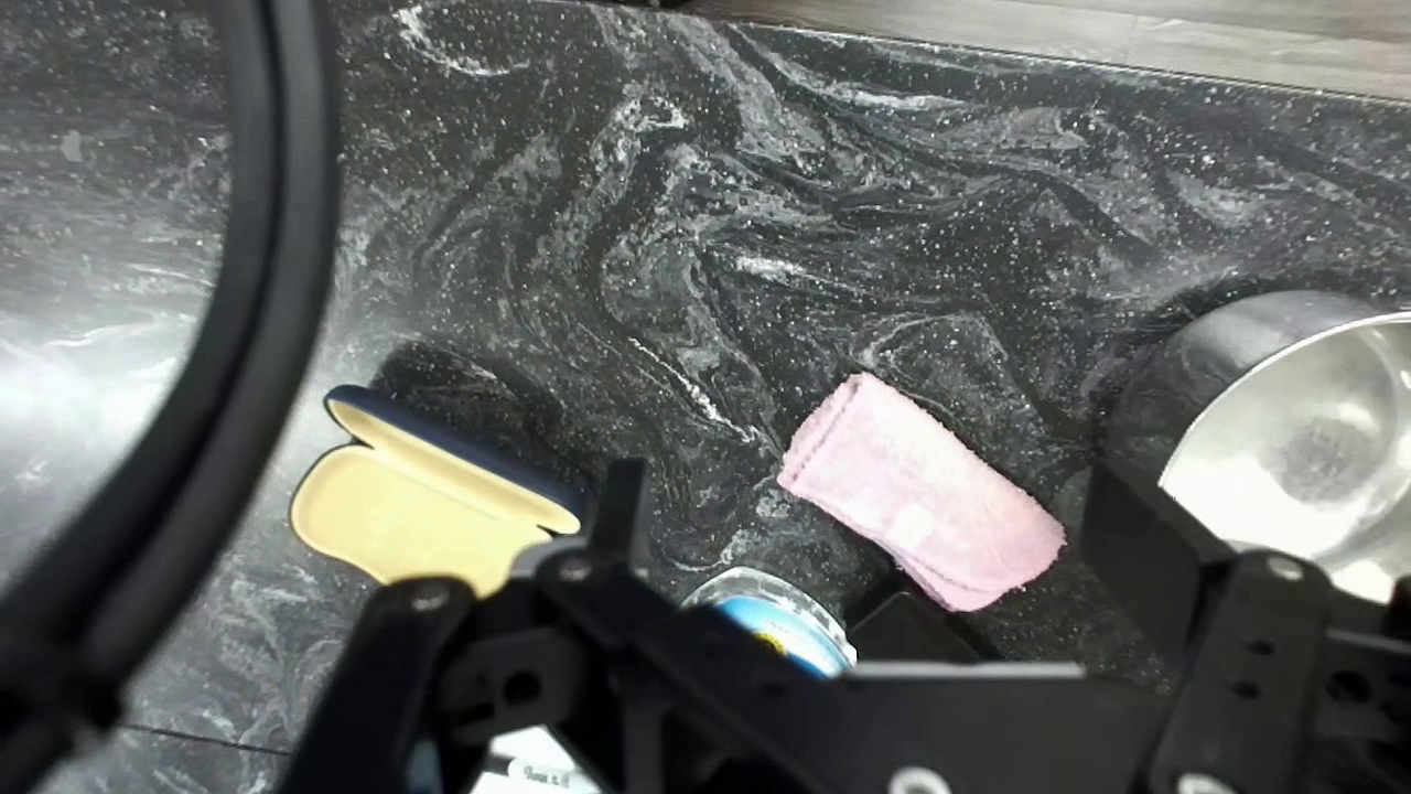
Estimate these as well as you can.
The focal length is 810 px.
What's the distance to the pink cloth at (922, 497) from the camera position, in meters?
Looking through the camera, the pink cloth at (922, 497) is about 0.437 m away.
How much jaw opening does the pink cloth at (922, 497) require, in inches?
To fit around the pink cloth at (922, 497), the fingers should spread 2.9 in.
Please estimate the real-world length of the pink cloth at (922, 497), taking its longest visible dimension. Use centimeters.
The longest side of the pink cloth at (922, 497) is approximately 15.2 cm.
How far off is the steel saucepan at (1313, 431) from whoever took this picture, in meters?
The depth of the steel saucepan at (1313, 431) is 0.423 m.
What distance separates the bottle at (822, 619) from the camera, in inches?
From the viewpoint of this photo, the bottle at (822, 619) is 18.7 in away.
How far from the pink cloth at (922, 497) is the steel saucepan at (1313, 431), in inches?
The 3D distance between the steel saucepan at (1313, 431) and the pink cloth at (922, 497) comes to 8.0 in.
